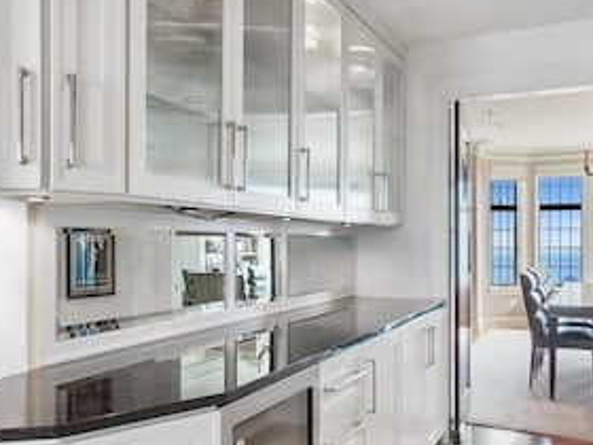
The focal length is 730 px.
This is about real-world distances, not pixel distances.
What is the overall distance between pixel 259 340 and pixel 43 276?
89cm

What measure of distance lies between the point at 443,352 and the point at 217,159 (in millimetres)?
2652

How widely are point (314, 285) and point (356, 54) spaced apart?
122 cm

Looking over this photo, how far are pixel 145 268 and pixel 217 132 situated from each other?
1.67 ft

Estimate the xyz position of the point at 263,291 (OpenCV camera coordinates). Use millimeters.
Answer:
(-155, 306, 3258)

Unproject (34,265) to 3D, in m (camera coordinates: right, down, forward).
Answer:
(-0.69, 0.11, 1.85)

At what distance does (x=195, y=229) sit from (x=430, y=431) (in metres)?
2.04

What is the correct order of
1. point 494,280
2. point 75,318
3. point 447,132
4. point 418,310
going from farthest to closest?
point 494,280 → point 447,132 → point 418,310 → point 75,318

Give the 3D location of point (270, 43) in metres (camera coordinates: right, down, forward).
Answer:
(-0.10, -0.65, 2.63)

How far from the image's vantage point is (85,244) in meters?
2.04

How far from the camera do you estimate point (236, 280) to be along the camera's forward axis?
298 centimetres

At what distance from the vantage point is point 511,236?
1100 centimetres

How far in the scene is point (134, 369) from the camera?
6.44 feet

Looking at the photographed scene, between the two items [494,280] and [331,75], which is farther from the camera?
[494,280]

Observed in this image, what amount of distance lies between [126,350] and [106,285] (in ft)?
0.76

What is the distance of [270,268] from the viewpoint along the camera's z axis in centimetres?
334

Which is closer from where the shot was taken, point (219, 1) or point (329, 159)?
point (219, 1)

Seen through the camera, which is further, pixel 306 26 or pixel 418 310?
pixel 418 310

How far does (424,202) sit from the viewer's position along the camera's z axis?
180 inches

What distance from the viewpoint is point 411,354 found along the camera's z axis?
11.8ft

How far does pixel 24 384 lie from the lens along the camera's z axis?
1705 mm

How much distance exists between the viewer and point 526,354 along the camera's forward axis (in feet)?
26.4

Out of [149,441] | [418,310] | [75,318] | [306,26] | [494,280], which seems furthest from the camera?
[494,280]
